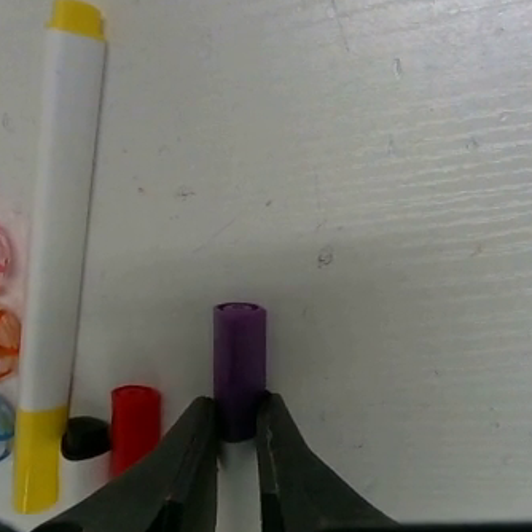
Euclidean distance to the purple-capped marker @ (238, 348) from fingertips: 2 centimetres.
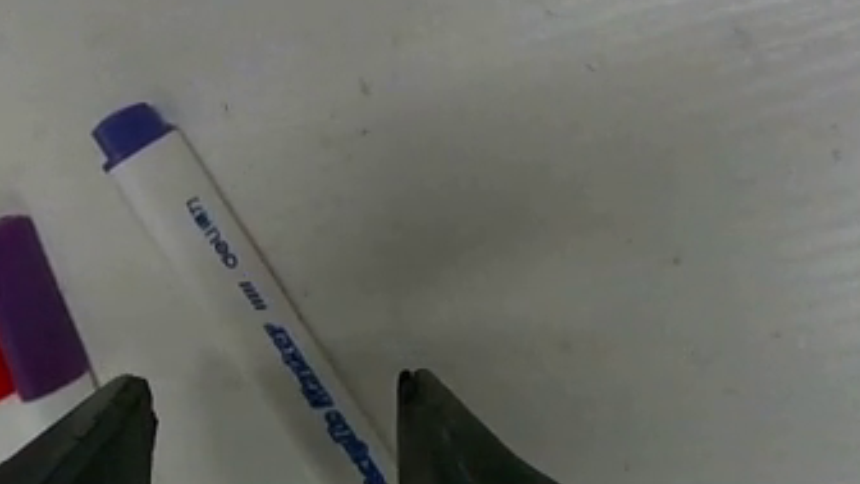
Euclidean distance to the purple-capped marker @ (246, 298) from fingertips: 2 centimetres.
